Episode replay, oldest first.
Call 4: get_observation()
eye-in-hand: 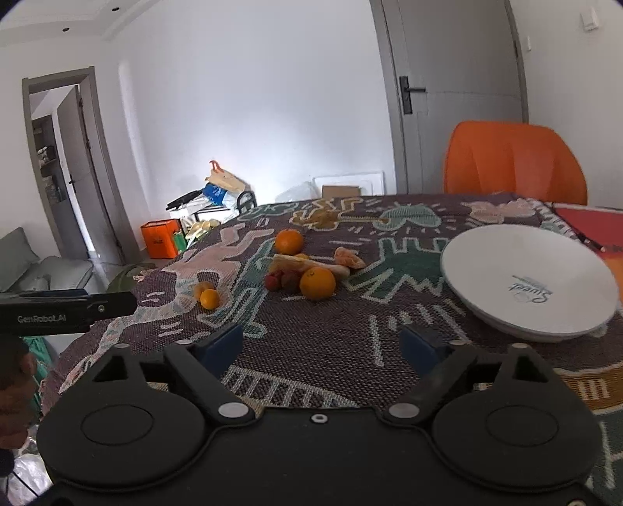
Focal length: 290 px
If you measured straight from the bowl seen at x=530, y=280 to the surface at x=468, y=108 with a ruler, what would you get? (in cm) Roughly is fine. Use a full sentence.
The estimated distance from the surface at x=468, y=108 to the bowl seen at x=530, y=280 is 157 cm.
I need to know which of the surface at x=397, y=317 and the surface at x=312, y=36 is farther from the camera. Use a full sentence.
Between the surface at x=397, y=317 and the surface at x=312, y=36, the more distant from the lens is the surface at x=312, y=36.
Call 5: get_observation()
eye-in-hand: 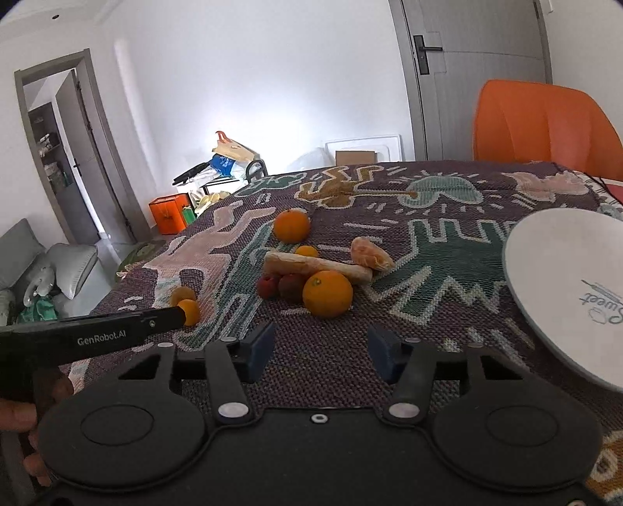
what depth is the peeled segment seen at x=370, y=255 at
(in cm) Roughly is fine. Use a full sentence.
Seen from the camera, the peeled segment seen at x=370, y=255 lies at a depth of 23 cm.
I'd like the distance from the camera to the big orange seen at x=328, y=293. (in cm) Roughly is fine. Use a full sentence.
The distance from the camera to the big orange seen at x=328, y=293 comes out to 21 cm.
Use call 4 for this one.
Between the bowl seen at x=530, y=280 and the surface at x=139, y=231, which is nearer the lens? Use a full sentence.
Of the surface at x=139, y=231 and the bowl seen at x=530, y=280, the lower depth value goes to the bowl seen at x=530, y=280.
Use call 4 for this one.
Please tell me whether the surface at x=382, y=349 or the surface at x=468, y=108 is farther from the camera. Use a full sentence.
Of the surface at x=382, y=349 and the surface at x=468, y=108, the one farther from the camera is the surface at x=468, y=108.
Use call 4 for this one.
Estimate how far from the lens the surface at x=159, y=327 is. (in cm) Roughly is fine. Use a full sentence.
Measured from the camera, the surface at x=159, y=327 is 30 cm away.
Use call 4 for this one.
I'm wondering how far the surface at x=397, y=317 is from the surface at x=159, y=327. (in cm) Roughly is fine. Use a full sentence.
Between the surface at x=159, y=327 and the surface at x=397, y=317, the distance is 27 cm.
